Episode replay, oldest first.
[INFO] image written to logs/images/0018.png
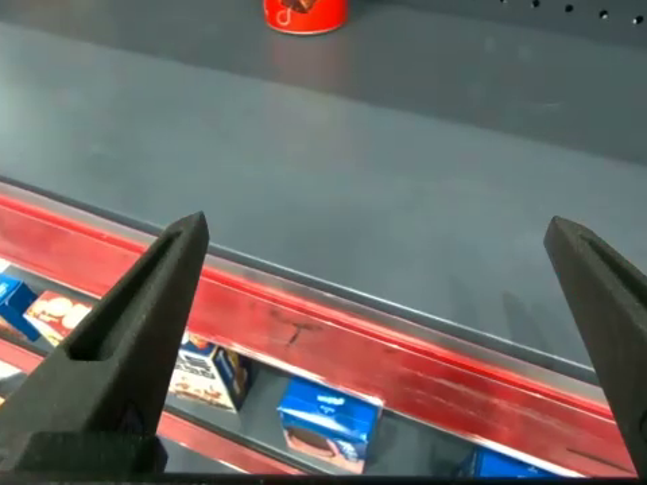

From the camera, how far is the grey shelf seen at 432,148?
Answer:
about 0.225 metres
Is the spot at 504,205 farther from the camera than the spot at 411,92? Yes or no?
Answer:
no
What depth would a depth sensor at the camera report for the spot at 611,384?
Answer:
about 0.089 metres
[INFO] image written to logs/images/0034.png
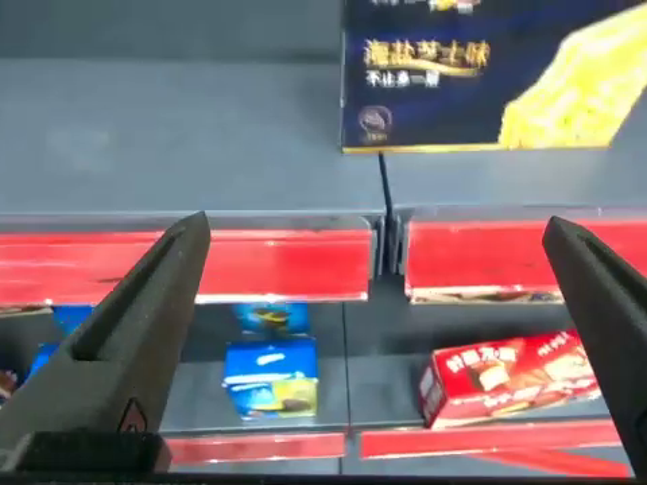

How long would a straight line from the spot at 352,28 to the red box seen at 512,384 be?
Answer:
about 0.422 metres
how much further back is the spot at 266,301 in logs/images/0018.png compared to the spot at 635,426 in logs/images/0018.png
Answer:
about 0.097 metres
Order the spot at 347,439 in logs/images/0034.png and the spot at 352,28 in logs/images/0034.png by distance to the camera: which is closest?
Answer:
the spot at 352,28 in logs/images/0034.png
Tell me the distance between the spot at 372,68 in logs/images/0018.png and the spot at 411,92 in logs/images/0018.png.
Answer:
about 0.035 metres
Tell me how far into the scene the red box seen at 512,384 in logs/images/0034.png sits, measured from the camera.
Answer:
about 0.470 metres
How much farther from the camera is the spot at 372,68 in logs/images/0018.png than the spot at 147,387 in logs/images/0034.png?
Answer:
0.190 metres
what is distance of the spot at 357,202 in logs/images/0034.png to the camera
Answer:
about 0.226 metres
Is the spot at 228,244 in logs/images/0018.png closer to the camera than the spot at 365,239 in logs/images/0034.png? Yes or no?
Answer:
yes
